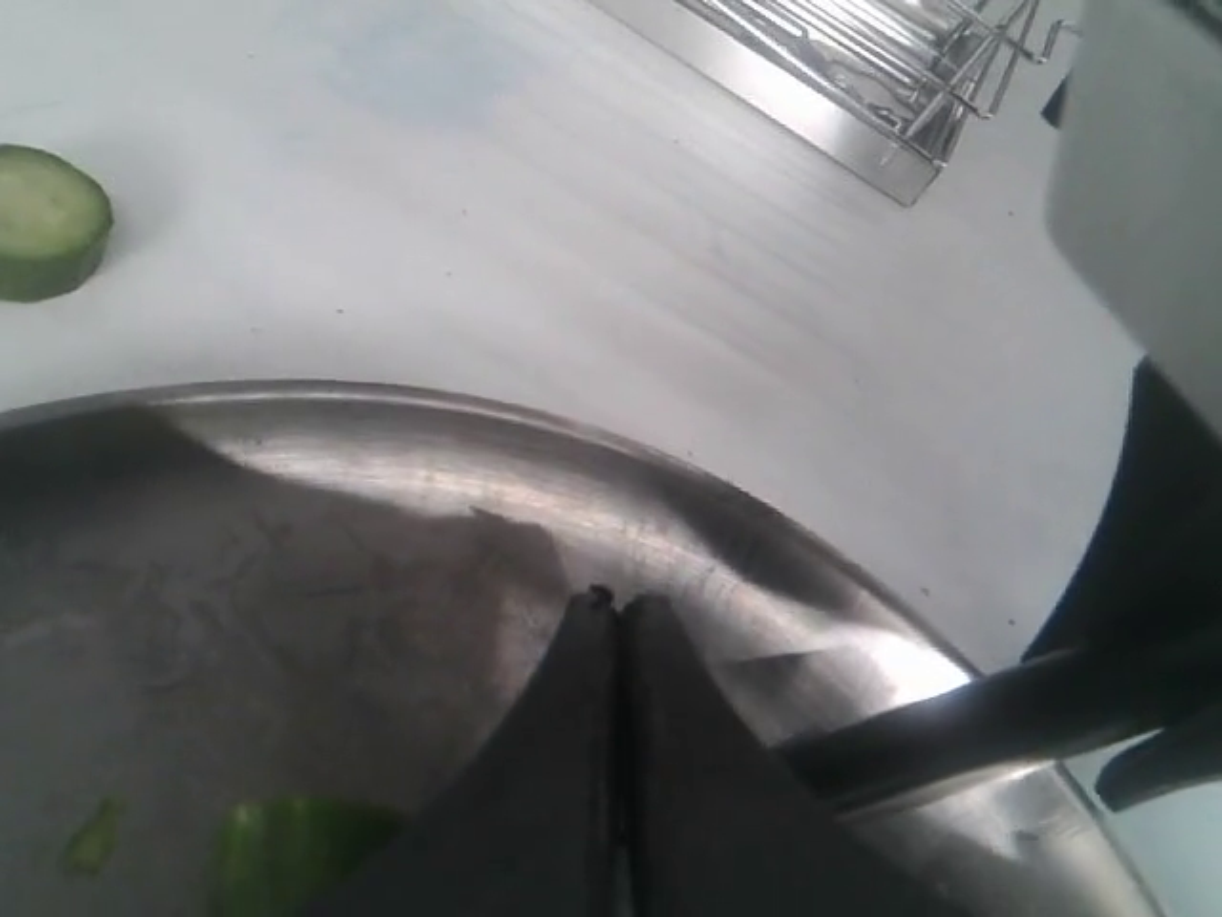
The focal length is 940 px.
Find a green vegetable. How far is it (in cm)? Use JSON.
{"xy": [58, 218], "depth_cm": 16.2}
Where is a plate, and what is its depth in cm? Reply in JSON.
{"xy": [273, 591], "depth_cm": 14.5}
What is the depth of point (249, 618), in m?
0.141
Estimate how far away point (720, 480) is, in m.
0.185
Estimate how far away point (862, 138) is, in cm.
28.3
